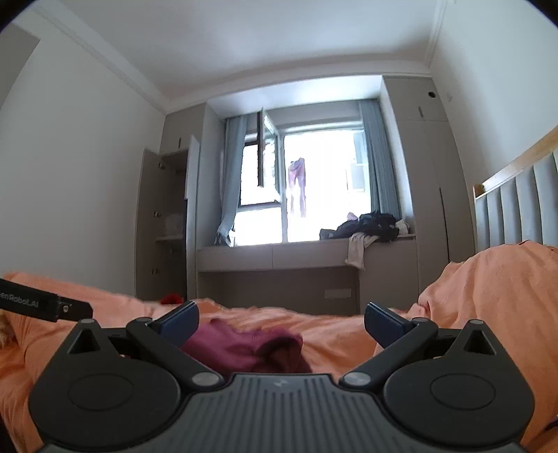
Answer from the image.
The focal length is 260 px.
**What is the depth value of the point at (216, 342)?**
13.2 in

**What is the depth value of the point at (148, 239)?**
91.4 in

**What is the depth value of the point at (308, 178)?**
117.4 in

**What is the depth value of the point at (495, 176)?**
41.8 in

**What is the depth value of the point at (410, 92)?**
76.0 in

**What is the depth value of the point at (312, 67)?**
85.3 in

